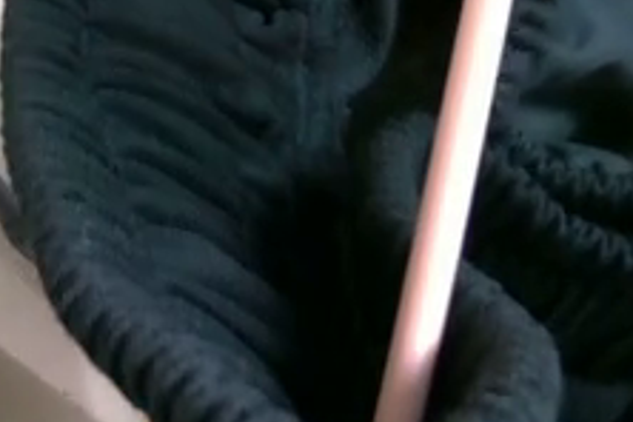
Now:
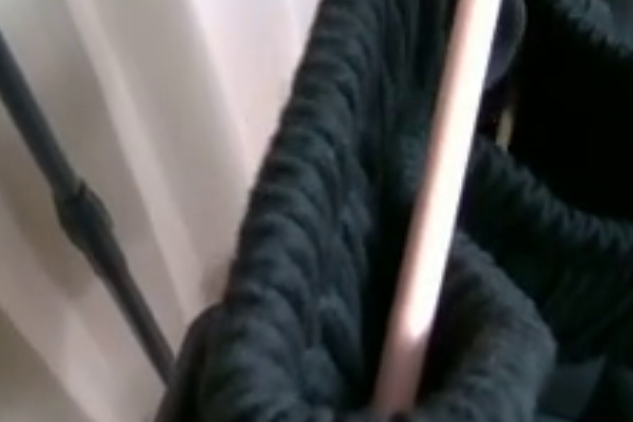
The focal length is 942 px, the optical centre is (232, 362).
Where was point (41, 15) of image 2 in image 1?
out of view
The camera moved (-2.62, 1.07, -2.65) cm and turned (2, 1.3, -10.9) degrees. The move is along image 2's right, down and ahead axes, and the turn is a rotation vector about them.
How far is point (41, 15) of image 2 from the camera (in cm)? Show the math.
Match in image 1: out of view, so can't triangulate
Depth ≈ 82.5 cm
